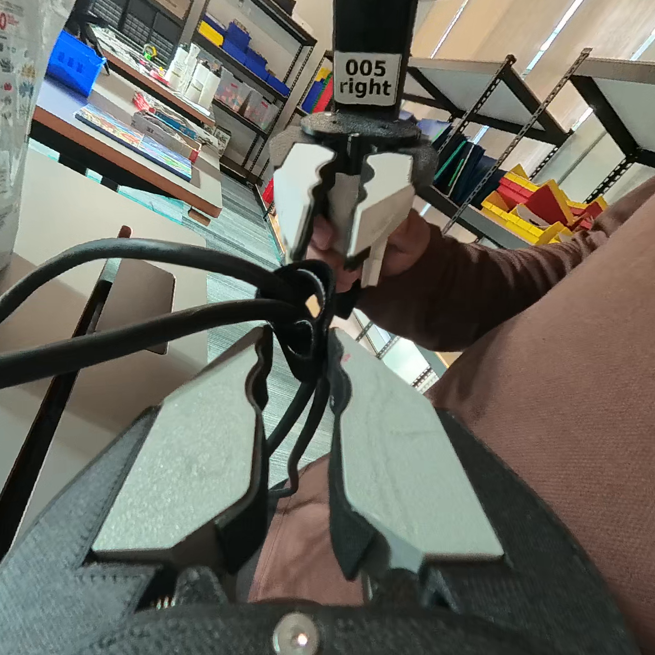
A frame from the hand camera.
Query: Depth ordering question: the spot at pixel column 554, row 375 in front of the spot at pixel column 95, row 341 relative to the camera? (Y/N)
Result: N
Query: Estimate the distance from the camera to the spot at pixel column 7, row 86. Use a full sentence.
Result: Seen from the camera, the spot at pixel column 7, row 86 lies at a depth of 381mm.
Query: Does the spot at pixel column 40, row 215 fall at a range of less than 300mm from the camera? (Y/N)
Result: N
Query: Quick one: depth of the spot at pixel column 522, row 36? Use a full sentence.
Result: The camera depth at the spot at pixel column 522, row 36 is 3121mm.
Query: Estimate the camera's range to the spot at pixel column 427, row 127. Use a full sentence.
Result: As far as I can tell, the spot at pixel column 427, row 127 is 2580mm from the camera.
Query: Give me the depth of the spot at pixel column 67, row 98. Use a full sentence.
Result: The spot at pixel column 67, row 98 lies at roughly 1081mm from the camera.
